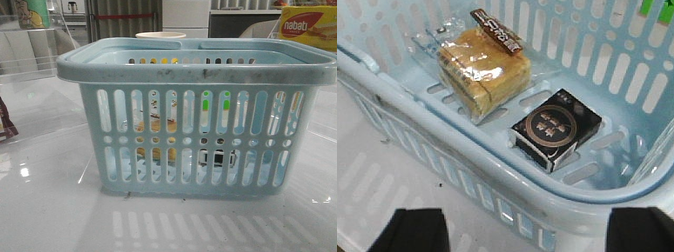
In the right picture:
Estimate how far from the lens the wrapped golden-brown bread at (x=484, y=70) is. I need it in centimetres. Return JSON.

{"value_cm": 41.5}

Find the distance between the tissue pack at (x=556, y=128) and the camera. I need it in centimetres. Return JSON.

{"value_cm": 39.9}

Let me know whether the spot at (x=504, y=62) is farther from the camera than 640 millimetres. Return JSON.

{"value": false}

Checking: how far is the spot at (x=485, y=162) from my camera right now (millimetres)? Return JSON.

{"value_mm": 210}

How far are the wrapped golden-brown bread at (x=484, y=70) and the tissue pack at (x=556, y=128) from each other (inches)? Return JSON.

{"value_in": 3.6}

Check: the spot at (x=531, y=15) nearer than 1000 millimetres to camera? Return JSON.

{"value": true}

